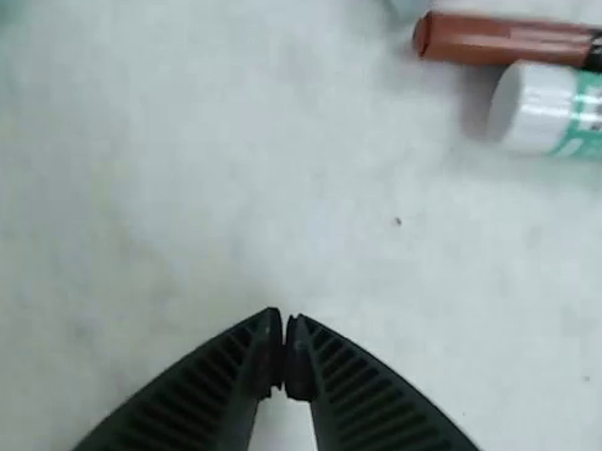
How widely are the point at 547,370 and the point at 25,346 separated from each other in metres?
0.163

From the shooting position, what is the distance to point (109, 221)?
6.91 inches

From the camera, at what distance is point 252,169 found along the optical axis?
174 millimetres

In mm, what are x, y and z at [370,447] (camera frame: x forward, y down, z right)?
(89, 36, 11)

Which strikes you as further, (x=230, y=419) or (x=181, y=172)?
(x=181, y=172)

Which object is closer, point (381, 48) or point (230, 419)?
point (230, 419)

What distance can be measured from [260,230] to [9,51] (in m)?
0.098

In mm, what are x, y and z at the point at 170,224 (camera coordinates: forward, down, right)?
(175, 0, -41)

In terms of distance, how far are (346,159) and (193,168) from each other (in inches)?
1.89

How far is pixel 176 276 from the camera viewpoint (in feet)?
0.568

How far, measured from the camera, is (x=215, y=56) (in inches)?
6.90

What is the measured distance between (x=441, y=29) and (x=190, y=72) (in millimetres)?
77

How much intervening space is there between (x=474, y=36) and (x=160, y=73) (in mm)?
96

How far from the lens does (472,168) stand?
17.3 centimetres

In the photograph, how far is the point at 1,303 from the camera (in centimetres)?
17.5

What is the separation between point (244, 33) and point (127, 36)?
0.037 meters

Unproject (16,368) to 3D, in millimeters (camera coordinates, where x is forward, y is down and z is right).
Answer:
(173, 44, -88)

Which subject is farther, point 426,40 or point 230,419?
point 426,40

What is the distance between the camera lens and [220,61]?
17.5 cm

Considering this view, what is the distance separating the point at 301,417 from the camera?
0.554 feet

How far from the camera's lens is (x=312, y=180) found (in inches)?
6.79
